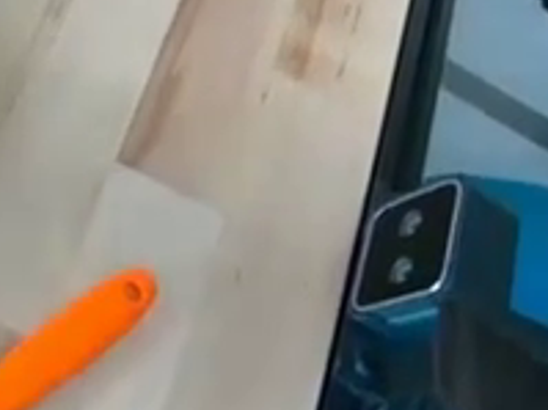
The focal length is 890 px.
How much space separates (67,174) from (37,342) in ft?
0.196

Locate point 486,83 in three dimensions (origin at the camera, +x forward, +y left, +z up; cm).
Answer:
(181.0, -39.0, 23.3)

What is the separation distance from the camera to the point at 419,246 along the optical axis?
0.304 metres

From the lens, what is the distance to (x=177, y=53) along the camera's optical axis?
0.331 m

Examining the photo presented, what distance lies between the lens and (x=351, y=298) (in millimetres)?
331

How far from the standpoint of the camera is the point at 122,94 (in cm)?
31.2

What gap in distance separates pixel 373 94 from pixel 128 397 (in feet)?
0.547

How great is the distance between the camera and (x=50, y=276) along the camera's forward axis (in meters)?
0.275

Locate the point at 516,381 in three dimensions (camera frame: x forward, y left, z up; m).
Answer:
(0.094, -0.023, -0.017)

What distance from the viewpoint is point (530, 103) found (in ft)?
6.086

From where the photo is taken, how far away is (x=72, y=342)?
264 mm

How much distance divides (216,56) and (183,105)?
0.028m

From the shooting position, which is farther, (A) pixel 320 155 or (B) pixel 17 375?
(A) pixel 320 155

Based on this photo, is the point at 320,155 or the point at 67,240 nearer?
the point at 67,240

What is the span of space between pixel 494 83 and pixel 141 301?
1.630 metres

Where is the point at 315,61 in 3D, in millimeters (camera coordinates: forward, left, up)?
(365, -14, 57)

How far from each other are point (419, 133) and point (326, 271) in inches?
3.23

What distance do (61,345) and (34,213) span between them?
0.045 metres

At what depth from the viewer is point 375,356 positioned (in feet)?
1.029

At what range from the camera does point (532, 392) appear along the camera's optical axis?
0.092 m
